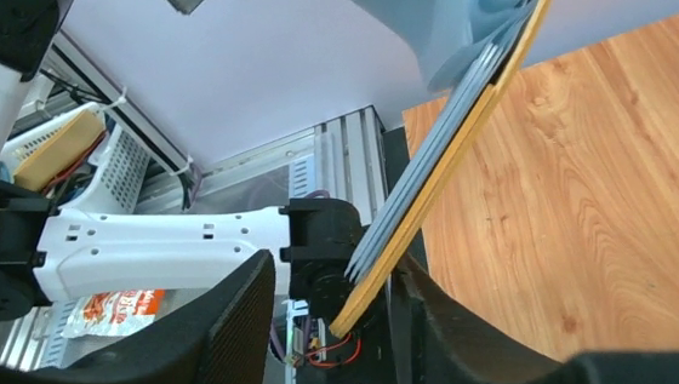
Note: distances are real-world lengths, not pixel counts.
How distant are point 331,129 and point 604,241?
1.295 ft

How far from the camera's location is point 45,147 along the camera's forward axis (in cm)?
84.7

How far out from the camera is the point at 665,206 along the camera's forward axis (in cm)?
47.1

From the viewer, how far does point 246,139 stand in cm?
77.6

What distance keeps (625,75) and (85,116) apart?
773mm

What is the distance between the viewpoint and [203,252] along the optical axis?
41.5 cm

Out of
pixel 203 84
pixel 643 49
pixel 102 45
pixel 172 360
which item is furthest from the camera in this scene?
pixel 203 84

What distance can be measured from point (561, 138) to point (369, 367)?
322mm

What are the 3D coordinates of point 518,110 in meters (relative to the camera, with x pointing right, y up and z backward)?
(0.215, 0.097, -0.618)

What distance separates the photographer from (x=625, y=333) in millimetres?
420

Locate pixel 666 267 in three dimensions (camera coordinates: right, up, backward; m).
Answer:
(0.282, -0.065, -0.438)

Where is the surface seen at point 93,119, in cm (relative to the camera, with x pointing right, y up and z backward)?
(-39.2, 11.6, -84.2)

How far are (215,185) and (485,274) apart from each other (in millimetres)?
433

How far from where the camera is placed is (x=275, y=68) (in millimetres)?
687

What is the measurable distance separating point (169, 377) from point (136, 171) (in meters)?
0.813

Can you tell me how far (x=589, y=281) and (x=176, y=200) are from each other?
22.61 inches

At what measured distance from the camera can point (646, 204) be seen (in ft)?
1.575

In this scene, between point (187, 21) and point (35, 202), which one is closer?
point (35, 202)

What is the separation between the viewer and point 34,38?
0.265 meters

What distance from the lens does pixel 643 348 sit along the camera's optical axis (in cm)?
40.8

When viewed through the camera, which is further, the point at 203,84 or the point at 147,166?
the point at 147,166

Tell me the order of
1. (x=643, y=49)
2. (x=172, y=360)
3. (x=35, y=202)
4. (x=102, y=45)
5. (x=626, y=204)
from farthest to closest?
(x=102, y=45) → (x=643, y=49) → (x=626, y=204) → (x=35, y=202) → (x=172, y=360)

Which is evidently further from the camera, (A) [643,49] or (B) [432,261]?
(A) [643,49]
